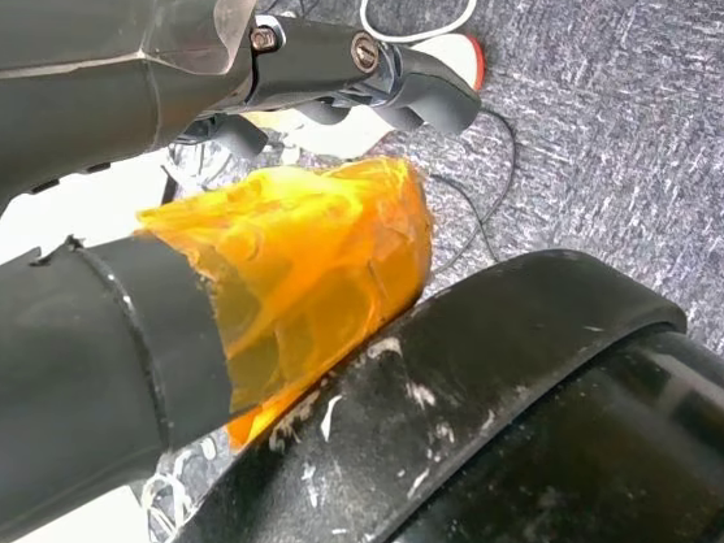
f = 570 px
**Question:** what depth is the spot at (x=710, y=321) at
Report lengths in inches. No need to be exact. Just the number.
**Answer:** 19

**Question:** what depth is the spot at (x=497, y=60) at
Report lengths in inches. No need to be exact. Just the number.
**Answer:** 24

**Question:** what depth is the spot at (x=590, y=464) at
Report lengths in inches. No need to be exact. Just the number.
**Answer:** 2

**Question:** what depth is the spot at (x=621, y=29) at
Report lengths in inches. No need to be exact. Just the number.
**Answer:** 20

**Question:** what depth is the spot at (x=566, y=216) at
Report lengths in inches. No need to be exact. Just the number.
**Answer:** 22

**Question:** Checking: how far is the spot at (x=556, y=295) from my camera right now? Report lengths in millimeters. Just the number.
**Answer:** 65

